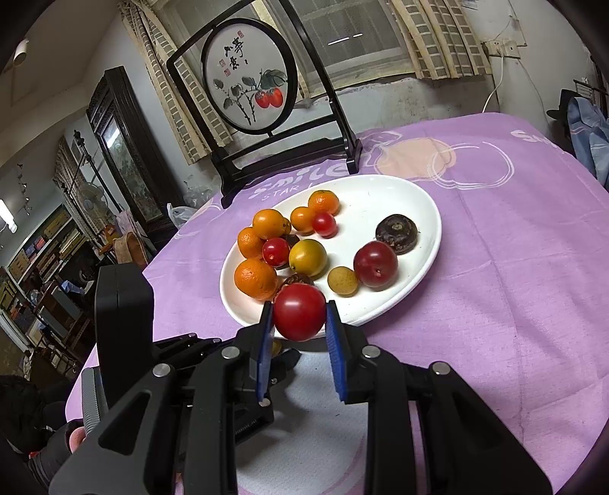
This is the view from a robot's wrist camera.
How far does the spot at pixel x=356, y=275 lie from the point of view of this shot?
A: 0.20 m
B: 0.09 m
A
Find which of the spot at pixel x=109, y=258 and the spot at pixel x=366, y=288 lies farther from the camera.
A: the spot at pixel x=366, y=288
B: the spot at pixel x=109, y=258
B
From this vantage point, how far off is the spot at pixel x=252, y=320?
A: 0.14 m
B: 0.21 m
B
